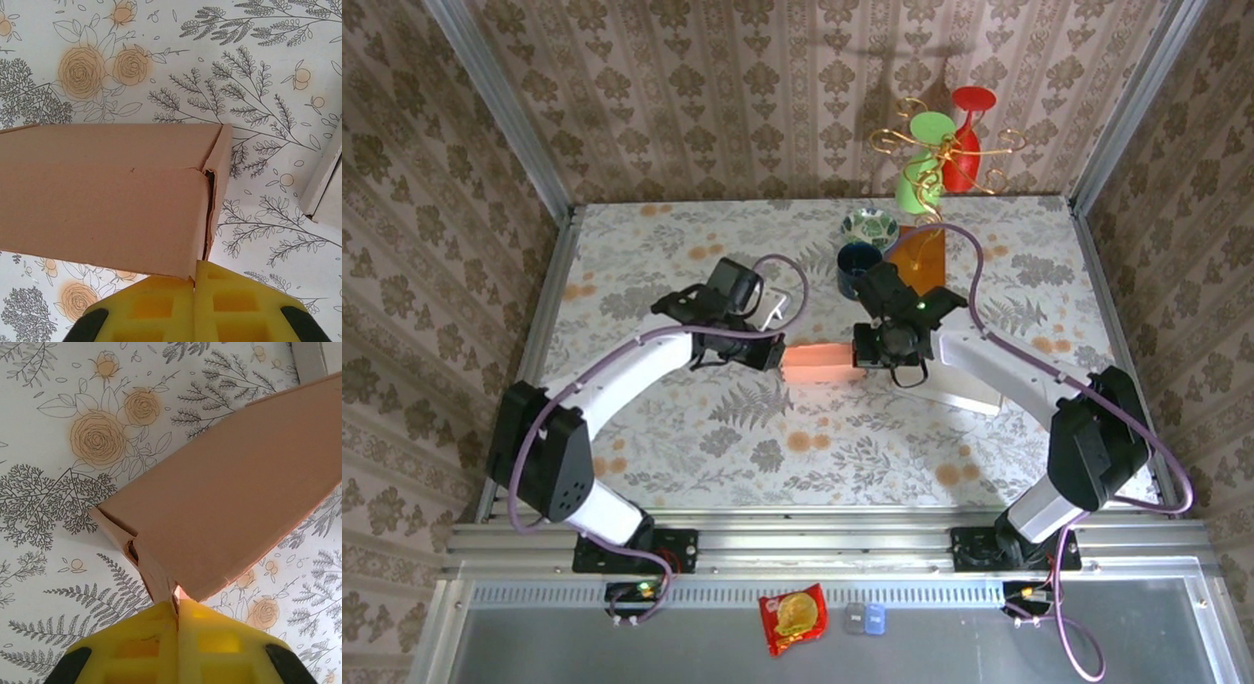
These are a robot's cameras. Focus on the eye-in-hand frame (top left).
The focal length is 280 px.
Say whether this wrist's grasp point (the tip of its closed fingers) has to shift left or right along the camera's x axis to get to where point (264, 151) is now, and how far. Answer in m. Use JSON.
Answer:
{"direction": "right", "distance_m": 0.057}

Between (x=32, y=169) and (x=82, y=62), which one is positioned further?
(x=82, y=62)

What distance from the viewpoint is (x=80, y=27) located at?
215 millimetres

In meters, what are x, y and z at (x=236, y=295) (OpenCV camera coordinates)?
(0.017, 0.032, 0.070)

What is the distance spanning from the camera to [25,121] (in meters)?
0.240

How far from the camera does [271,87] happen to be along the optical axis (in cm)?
18.2

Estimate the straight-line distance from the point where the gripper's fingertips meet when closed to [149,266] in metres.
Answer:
0.024

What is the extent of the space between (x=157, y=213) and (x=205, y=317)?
3.4 cm

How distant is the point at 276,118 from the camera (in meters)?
0.183

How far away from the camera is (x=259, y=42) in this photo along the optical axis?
18.0cm

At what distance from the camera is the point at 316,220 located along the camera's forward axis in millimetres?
157

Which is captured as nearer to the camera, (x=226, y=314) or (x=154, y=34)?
(x=226, y=314)

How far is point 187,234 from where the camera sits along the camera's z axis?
80 mm

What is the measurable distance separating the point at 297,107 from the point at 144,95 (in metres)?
0.108

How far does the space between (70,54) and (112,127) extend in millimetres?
74

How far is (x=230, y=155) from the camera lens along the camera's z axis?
0.181 meters

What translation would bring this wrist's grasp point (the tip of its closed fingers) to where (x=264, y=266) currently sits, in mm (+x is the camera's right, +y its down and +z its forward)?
(60, 35, 105)

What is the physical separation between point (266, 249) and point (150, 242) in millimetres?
143

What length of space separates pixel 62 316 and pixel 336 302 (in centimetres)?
22.8

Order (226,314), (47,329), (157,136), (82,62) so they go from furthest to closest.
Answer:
(47,329), (82,62), (157,136), (226,314)

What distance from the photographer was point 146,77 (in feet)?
0.673

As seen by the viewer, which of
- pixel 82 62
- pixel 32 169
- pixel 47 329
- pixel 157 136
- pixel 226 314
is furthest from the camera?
pixel 47 329

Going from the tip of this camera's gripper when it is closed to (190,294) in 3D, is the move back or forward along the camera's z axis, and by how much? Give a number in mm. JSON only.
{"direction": "back", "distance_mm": 24}

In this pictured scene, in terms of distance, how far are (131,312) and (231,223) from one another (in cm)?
14.5

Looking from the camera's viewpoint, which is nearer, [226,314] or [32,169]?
[226,314]

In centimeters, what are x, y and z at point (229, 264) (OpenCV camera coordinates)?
(4.4, 7.0, 20.6)

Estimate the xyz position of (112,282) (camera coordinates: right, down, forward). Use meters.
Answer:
(-0.049, 0.094, 0.237)
